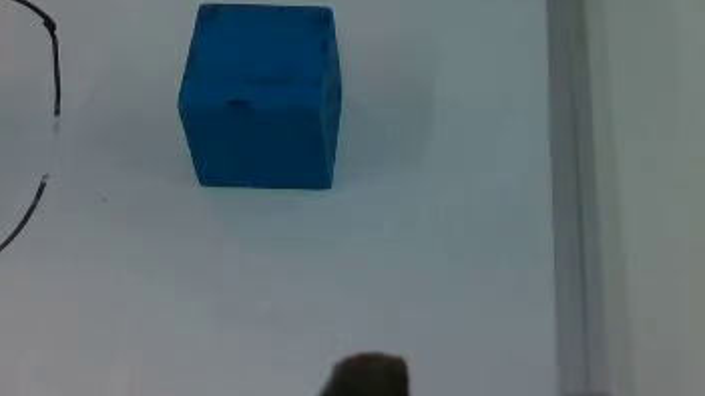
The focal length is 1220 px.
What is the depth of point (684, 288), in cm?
43.4
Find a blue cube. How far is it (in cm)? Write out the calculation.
Pixel: (260, 99)
Edges: (256, 188), (261, 6)
Span in the image = √((261 - 256)² + (188 - 6)²) = 182 px
Real span ≈ 6.8 cm
Distance = focal length · real span / span in the image = 1220 · 6.8 / 182 = 45.6 cm
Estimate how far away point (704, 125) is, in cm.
48.2
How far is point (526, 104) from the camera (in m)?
0.484
